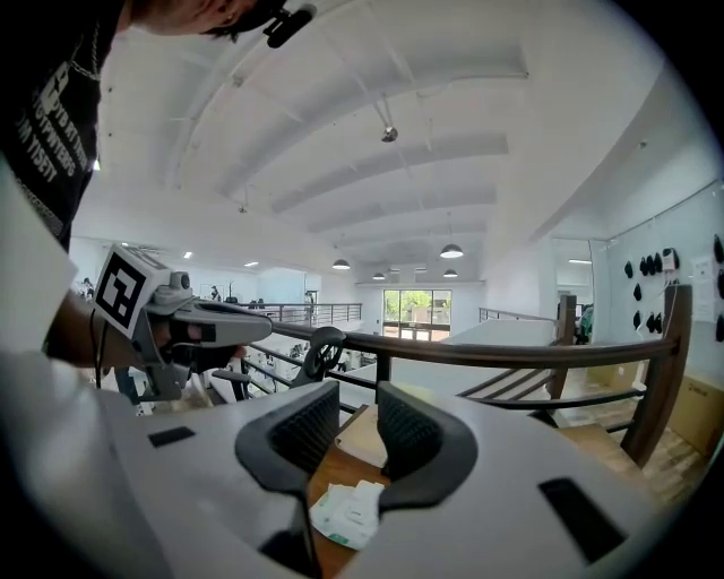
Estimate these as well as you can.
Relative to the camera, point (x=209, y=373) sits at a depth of 1.7 m.
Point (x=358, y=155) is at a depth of 2.4 m.
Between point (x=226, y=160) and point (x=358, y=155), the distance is 2.3 m.
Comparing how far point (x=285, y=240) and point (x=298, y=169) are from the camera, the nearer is point (x=298, y=169).
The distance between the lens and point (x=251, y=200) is 3.4 m.
